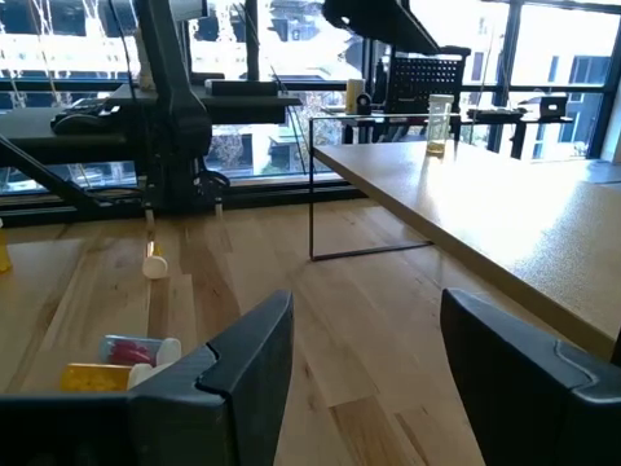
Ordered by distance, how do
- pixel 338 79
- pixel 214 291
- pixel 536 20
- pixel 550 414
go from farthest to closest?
pixel 536 20, pixel 338 79, pixel 214 291, pixel 550 414

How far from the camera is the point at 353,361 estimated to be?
361 millimetres

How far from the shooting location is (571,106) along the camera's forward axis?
4.153 m

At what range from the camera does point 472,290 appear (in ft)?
1.561

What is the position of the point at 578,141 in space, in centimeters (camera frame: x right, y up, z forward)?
(289.7, 98.5, 433.4)

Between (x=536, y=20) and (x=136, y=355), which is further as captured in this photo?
(x=536, y=20)

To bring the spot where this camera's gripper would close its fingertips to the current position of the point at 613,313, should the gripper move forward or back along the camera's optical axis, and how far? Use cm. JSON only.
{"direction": "forward", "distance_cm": 5.9}

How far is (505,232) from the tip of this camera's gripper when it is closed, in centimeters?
17.6

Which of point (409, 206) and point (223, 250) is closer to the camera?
point (409, 206)

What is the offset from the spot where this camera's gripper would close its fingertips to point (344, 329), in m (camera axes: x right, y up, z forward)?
(0.017, -0.075, 0.297)

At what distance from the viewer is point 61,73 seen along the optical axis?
294.2cm

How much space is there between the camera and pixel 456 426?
295mm

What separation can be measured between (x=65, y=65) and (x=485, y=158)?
3.282 meters

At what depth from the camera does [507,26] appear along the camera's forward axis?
3577 mm

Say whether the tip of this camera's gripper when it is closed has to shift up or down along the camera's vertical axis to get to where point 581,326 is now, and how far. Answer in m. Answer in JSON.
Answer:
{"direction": "down", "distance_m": 0.020}

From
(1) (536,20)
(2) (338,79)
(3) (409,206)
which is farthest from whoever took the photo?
(1) (536,20)

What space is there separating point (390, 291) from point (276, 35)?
10.546ft

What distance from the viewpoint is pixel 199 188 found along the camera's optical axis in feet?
2.312

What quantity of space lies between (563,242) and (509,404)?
0.201 metres

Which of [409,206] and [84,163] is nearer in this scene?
[409,206]

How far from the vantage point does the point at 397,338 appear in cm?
39.2

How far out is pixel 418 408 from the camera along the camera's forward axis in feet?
1.020

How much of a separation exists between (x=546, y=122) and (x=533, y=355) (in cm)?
292.8

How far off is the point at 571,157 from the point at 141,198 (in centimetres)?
493.2

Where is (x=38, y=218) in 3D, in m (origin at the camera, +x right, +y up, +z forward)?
(-0.405, 0.022, 0.643)

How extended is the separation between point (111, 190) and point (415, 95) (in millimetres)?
1901

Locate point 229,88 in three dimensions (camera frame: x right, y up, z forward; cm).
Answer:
(-20.5, 36.9, 108.1)
